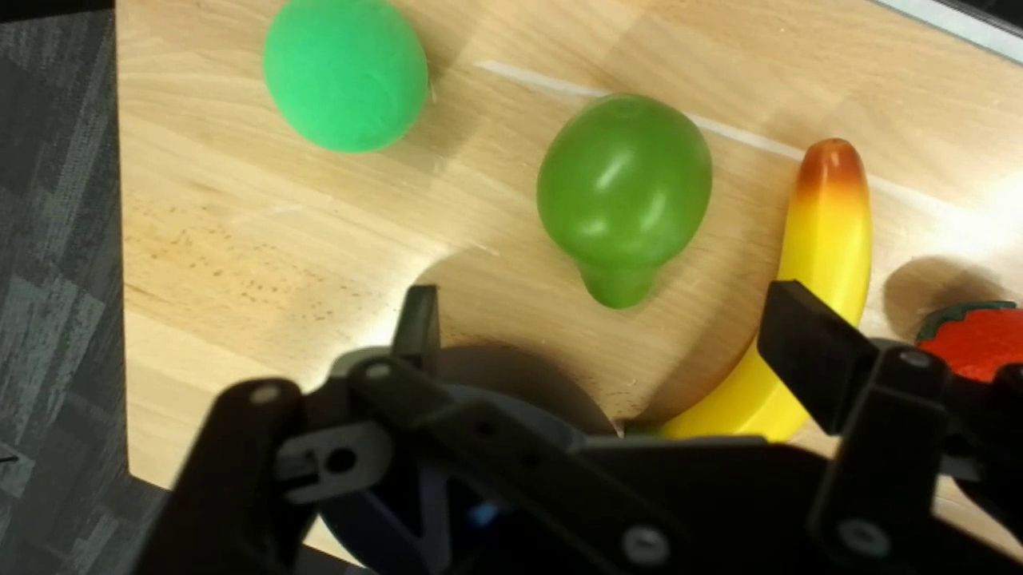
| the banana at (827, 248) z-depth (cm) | 22.2 |
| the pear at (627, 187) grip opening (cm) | 6.1 |
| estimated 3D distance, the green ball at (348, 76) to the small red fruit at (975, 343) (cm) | 25.6 |
